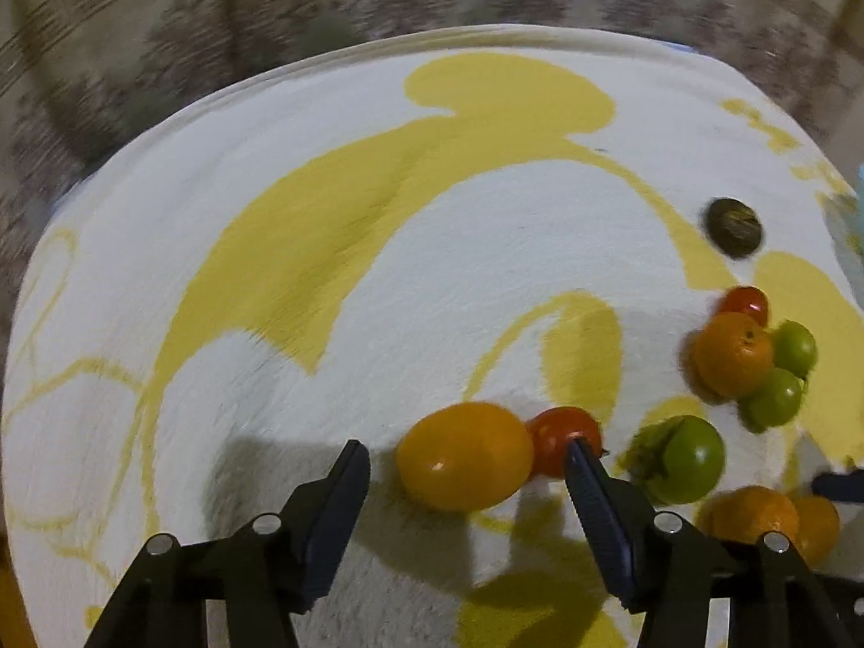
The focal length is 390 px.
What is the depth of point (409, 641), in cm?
10.7
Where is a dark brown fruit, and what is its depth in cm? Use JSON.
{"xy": [732, 223], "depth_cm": 18.0}
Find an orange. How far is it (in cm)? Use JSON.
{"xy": [465, 458], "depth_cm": 10.5}
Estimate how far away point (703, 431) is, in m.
0.12
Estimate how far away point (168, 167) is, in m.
0.18
